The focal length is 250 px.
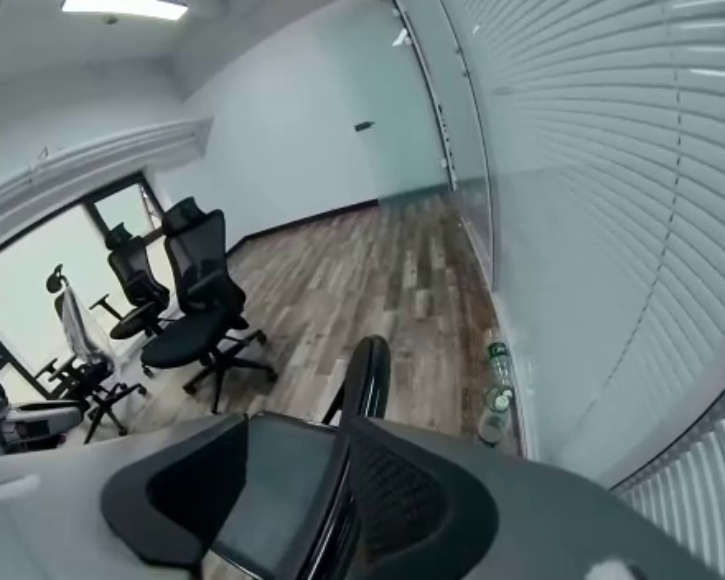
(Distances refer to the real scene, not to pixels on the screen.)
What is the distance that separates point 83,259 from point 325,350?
101.73 inches

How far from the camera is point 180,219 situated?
116.6cm

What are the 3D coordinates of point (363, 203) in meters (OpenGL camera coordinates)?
(0.029, 1.022, -2.903)

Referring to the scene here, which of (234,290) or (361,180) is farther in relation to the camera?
(361,180)

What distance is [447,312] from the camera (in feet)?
4.270

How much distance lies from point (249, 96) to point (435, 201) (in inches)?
93.84

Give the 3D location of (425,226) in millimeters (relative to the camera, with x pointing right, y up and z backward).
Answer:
(555, 545, -2164)

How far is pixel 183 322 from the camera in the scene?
1.068 meters

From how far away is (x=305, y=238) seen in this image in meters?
2.806

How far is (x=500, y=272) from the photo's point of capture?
3.709 feet

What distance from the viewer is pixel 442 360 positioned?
1077 millimetres

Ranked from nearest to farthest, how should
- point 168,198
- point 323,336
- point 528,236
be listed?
1. point 528,236
2. point 323,336
3. point 168,198

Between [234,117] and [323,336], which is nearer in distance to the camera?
[323,336]

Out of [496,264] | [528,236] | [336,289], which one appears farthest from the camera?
[336,289]

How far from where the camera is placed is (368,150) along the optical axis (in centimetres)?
250.6

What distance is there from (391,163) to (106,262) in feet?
10.567

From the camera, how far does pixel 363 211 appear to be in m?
2.948

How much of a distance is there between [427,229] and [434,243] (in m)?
0.248

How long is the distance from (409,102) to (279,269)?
2078 mm

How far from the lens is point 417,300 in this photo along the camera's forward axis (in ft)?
4.712

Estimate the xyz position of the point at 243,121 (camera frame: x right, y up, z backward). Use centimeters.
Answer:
(-131.9, 204.5, -241.7)

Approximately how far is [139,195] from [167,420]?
8.755 ft

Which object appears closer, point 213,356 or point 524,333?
point 524,333
